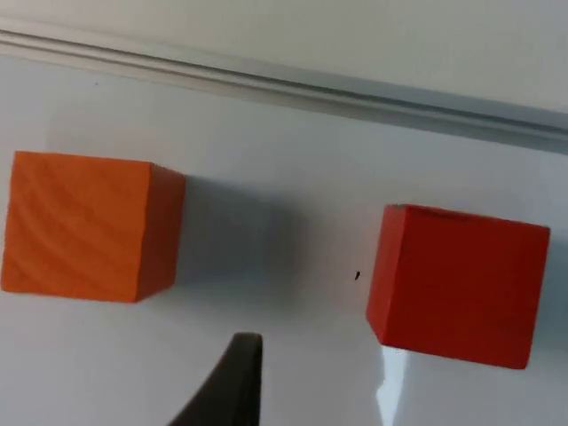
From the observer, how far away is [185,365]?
247mm

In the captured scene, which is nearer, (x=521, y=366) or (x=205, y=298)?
(x=521, y=366)

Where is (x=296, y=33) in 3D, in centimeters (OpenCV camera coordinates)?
(0.6, -8.8, 24.4)

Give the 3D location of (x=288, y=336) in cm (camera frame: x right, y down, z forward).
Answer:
(0.3, 4.9, 24.3)

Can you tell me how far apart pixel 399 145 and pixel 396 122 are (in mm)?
10

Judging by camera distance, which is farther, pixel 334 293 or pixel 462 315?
pixel 334 293

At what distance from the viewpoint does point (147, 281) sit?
20.4cm

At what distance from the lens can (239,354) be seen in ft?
0.336

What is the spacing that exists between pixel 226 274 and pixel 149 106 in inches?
3.31

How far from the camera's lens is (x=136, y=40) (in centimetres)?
24.7

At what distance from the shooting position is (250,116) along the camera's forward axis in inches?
9.56

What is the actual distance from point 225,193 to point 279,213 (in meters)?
0.026

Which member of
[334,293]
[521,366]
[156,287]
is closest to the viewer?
[521,366]

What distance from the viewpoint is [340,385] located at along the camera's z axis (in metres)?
0.242

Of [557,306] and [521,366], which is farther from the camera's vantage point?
[557,306]

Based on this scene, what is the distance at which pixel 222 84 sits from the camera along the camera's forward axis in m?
0.244

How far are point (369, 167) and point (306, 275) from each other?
2.19 inches

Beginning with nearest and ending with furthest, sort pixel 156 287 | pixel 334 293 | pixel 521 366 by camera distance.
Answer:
1. pixel 521 366
2. pixel 156 287
3. pixel 334 293

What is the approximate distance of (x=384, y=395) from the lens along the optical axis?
0.241 metres

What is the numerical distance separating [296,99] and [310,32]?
31mm

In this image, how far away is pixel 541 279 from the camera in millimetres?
182

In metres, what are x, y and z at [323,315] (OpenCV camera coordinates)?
(0.018, 0.039, 0.242)
